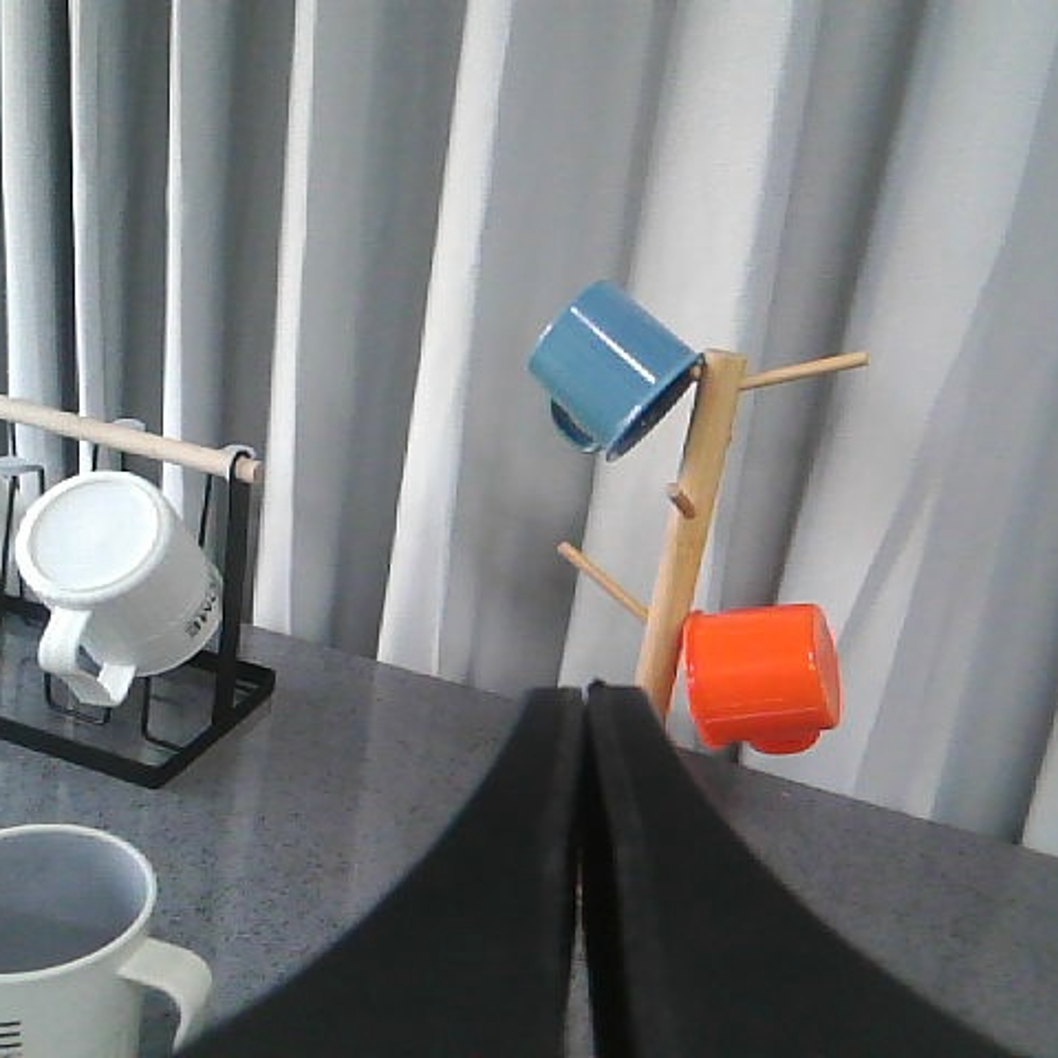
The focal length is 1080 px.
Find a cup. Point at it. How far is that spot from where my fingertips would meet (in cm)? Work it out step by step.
Where the fingertips would meet: at (609, 801), depth ~ 11.7 cm
Cup: at (126, 583), depth ~ 54.3 cm
Forward = object depth - fingertip depth = 54.3 - 11.7 = 42.6 cm
Right of the fingertips ~ -22.9 cm
Down from the fingertips ~ 0.8 cm
Straight-line distance = sqrt(forward**2 + right**2 + down**2) = sqrt(42.6**2 + (-22.9)**2 + 0.8**2) = 48.4 cm
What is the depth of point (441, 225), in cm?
68.6
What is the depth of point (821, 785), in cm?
71.9
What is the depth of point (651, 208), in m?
0.673
